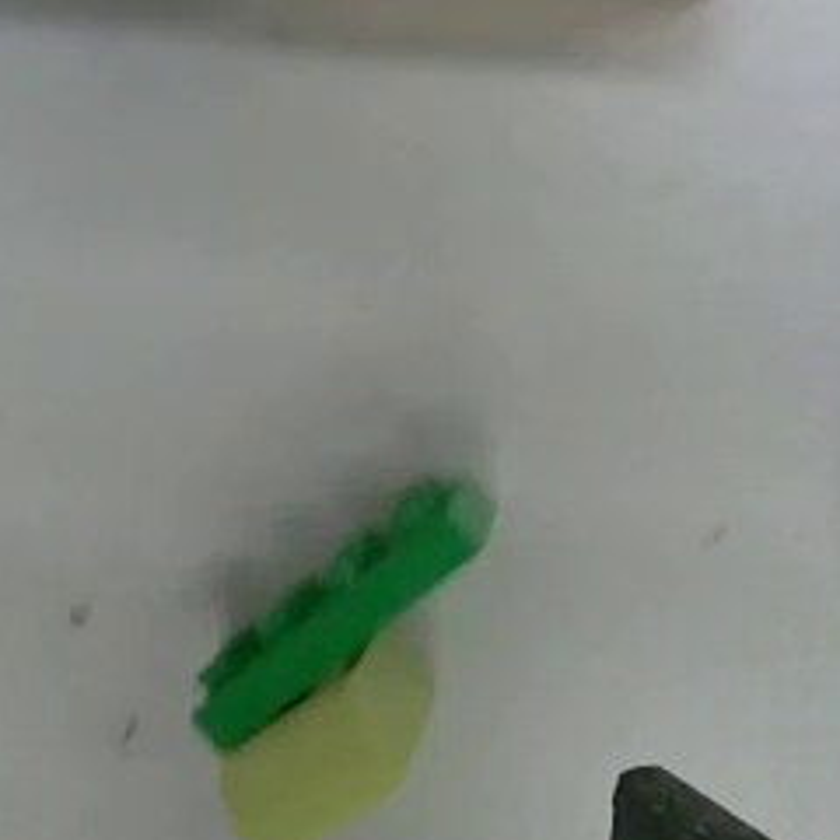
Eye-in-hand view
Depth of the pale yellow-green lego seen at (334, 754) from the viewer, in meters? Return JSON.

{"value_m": 0.24}

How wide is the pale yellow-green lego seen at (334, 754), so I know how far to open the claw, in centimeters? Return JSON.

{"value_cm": 2}

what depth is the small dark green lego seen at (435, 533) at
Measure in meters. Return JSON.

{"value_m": 0.24}

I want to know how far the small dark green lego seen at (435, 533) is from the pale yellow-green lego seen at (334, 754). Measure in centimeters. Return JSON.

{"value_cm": 4}

